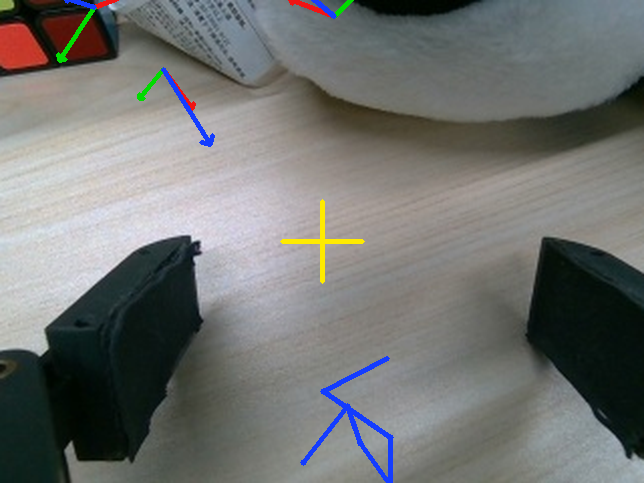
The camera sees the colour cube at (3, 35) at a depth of 13 cm.
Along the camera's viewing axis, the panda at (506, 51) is 8 cm out.
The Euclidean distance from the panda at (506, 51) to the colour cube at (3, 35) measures 15 cm.
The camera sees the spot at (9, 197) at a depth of 12 cm.
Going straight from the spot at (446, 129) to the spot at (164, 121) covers 9 cm.
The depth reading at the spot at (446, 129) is 13 cm.
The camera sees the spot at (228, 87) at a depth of 14 cm.
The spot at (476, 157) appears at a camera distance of 13 cm.
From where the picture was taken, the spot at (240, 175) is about 13 cm away.
